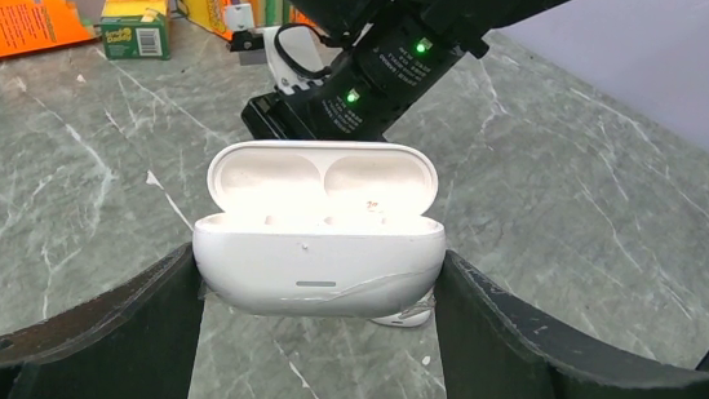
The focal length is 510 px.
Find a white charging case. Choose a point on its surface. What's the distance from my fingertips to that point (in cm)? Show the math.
Where the fingertips would meet: pixel (324, 258), depth ≈ 14.9 cm
White charging case: pixel (322, 233), depth ≈ 12.5 cm
Forward = object depth - fingertip depth = 12.5 - 14.9 = -2.4 cm
Right of the fingertips ≈ 0.0 cm
Down from the fingertips ≈ -0.9 cm
Total distance = √(forward² + right² + down²) = √((-2.4)² + 0.0² + (-0.9)²) = 2.6 cm
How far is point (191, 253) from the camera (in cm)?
13.4
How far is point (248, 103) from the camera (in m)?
0.364
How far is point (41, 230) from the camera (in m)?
0.417
